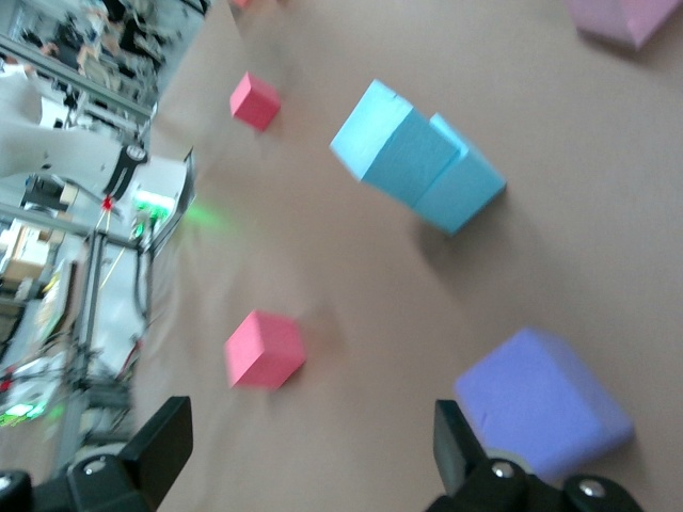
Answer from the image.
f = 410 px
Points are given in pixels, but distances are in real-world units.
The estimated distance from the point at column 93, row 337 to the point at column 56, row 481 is 882 millimetres.
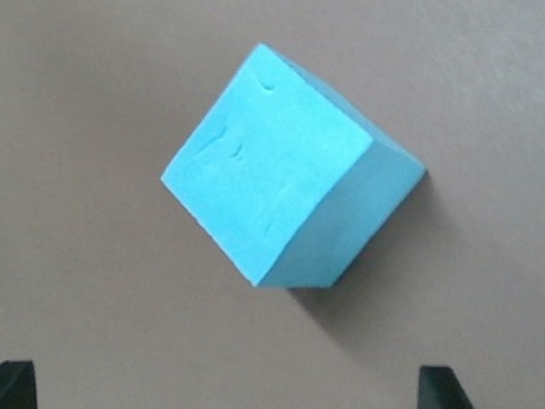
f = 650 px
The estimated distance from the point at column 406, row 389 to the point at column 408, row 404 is 5 millimetres.
